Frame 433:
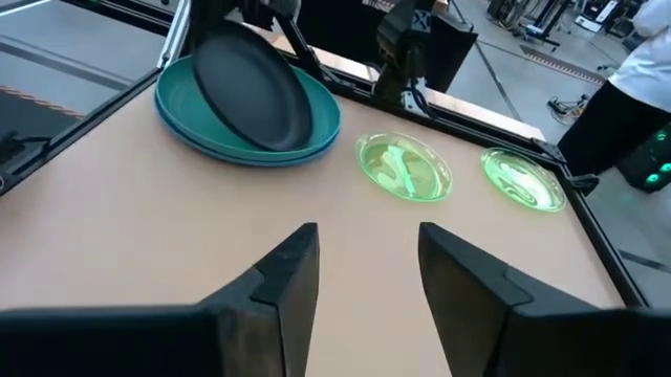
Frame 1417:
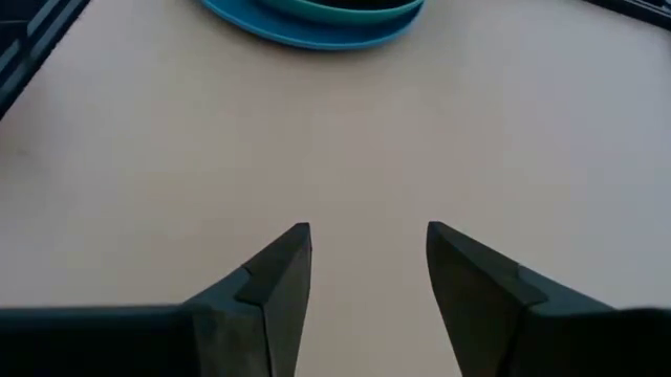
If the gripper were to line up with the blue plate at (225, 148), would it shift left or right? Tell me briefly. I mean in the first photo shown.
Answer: Hmm, left.
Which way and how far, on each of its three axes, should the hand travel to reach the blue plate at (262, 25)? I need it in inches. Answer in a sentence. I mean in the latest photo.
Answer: You'd move 2.7 inches to the left, 3.3 inches up and 8.2 inches forward.
